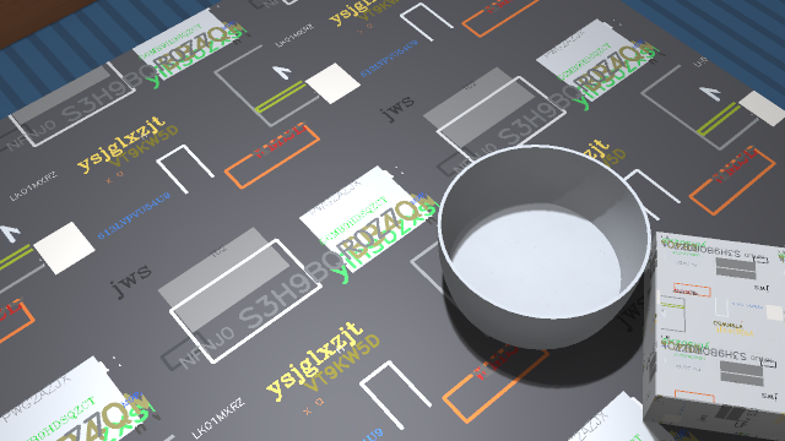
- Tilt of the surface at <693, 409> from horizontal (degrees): 90
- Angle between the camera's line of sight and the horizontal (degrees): 55
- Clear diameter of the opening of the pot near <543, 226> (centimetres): 15.3
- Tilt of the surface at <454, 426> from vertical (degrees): 90
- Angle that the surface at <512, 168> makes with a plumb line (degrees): 5
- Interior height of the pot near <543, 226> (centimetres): 6.1
